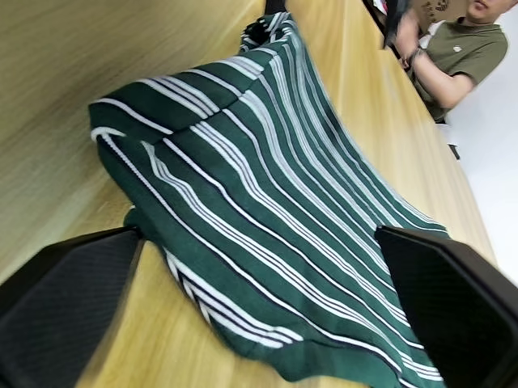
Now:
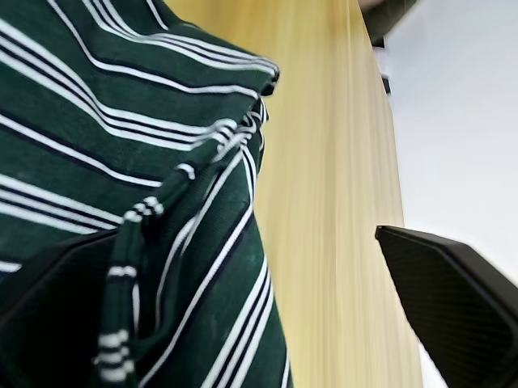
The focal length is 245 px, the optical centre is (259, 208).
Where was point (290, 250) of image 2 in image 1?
hidden
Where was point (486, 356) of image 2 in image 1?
on the gripper
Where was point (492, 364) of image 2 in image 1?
on the gripper
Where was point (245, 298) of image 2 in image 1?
hidden
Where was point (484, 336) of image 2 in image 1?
on the gripper
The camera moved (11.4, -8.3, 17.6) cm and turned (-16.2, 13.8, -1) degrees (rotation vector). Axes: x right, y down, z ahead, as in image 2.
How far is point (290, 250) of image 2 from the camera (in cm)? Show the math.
Same point in image 1: hidden, so can't triangulate
Depth ~ 20.0 cm
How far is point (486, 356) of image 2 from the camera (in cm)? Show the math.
Same point in image 1: it moves with the camera, so can't triangulate
Depth ~ 5.0 cm
